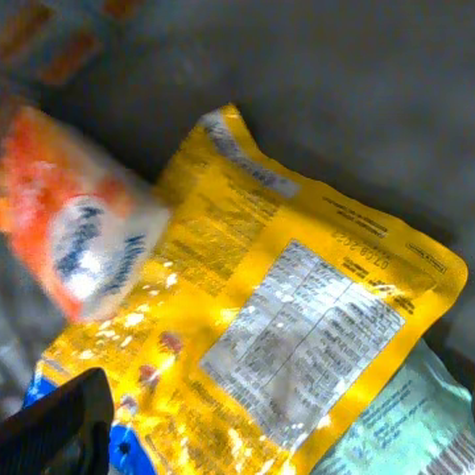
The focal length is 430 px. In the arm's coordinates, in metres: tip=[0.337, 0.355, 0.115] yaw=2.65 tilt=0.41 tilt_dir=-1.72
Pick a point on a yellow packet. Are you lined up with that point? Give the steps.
Yellow packet: at (289, 296)
Where the gripper would land: (319, 315)
Offset right in the picture ≈ -0.011 m
Offset up in the picture ≈ 0.006 m
Picture right, in the arm's axes = (cos(yaw), sin(yaw)) = (cos(2.65), sin(2.65)) = (-0.882, 0.472)
Picture up, in the arm's axes = (-sin(yaw), cos(yaw)) = (-0.472, -0.882)
Move = offset right × picture right + offset up × picture up = -0.011 × (-0.882, 0.472) + 0.006 × (-0.472, -0.882) = (0.007, -0.010) m
Goal = tip + move = (0.337, 0.355) + (0.007, -0.010) = (0.344, 0.345) m
Distance to move = √(0.007² + (-0.010)²) = 0.012 m
Lined up (within 0.02 m)? 0.012 < 0.02, so yes
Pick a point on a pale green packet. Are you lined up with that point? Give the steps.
Pale green packet: at (409, 436)
Where the gripper would land: (319, 315)
Offset right in the picture ≈ 0.034 m
Offset up in the picture ≈ -0.043 m
Picture right, in the arm's axes = (cos(yaw), sin(yaw)) = (cos(2.65), sin(2.65)) = (-0.882, 0.472)
Picture up, in the arm's axes = (-sin(yaw), cos(yaw)) = (-0.472, -0.882)
Move = offset right × picture right + offset up × picture up = 0.034 × (-0.882, 0.472) + (-0.043) × (-0.472, -0.882) = (-0.010, 0.054) m
Goal = tip + move = (0.337, 0.355) + (-0.010, 0.054) = (0.327, 0.409) m
Distance to move = √((-0.010)² + 0.054²) = 0.055 m
Lined up (within 0.02 m)? 0.055 ≥ 0.02, so no
